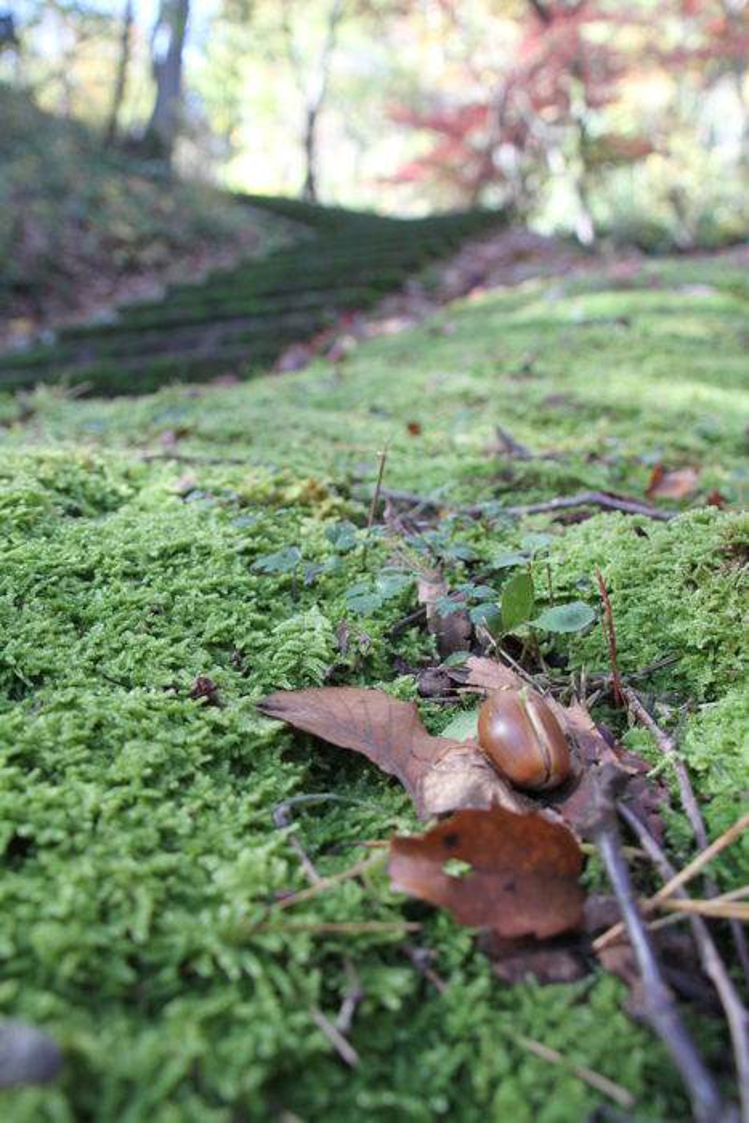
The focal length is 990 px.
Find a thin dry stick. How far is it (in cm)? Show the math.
Location: (542, 507)
Endpoints: (382, 491), (674, 514)
Size in the image = sqrt((674 - 382)**2 + (514 - 491)**2) = 293 px
Physical size ~ 8.5 cm
Depth = focal length * physical size / size in the image = 990 * 8.5 / 293 = 28.7 cm
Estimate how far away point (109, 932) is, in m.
0.143
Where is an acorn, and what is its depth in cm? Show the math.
Location: (523, 740)
Endpoints: (491, 692), (557, 786)
Size in the image = sqrt((557 - 491)**2 + (786 - 692)**2) = 115 px
Physical size ~ 2.0 cm
Depth = focal length * physical size / size in the image = 990 * 2.0 / 115 = 17.2 cm
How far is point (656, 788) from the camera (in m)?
0.178
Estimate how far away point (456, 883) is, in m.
0.157
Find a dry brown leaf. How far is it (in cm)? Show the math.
Location: (396, 745)
Endpoints: (281, 690), (522, 809)
Size in the image = sqrt((522 - 281)**2 + (809 - 690)**2) = 269 px
Physical size ~ 5.1 cm
Depth = focal length * physical size / size in the image = 990 * 5.1 / 269 = 18.8 cm
